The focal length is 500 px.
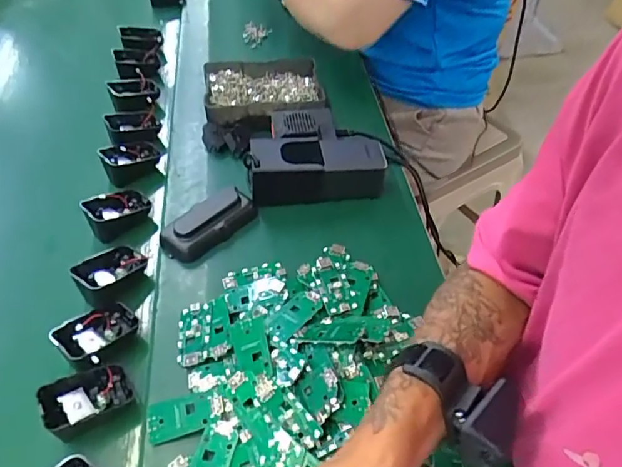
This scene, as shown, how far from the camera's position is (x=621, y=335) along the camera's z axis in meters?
0.250

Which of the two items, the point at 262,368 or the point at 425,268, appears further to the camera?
the point at 425,268

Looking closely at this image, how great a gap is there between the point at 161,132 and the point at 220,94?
9.8cm

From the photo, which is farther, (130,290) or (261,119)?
(261,119)

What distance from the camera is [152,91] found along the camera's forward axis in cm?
73.4

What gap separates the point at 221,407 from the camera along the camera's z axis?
0.410 m

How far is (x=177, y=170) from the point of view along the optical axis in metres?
0.624

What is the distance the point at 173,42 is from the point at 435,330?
88.8 centimetres

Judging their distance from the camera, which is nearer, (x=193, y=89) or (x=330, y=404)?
(x=330, y=404)

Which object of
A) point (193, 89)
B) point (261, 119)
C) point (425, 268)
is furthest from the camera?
point (193, 89)

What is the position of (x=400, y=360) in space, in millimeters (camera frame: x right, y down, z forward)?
(63, 89, 347)

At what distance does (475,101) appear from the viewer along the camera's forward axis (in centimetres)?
88.4

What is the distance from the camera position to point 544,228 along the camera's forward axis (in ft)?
1.108

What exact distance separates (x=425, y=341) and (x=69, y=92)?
39.80 inches

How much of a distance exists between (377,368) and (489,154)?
74.5 cm

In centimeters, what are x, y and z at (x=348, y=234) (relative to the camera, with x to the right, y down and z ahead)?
(4.4, 0.1, 57.8)

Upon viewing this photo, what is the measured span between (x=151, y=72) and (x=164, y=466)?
1.919 ft

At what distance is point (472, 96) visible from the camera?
876 millimetres

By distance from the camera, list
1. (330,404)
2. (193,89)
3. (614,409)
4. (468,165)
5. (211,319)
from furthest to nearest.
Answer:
(468,165)
(193,89)
(211,319)
(330,404)
(614,409)

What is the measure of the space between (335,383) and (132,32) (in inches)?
27.55

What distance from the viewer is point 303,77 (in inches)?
28.39

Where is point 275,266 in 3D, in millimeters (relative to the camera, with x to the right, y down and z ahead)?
(-38, 35, 521)

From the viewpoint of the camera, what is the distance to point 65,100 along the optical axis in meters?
1.096
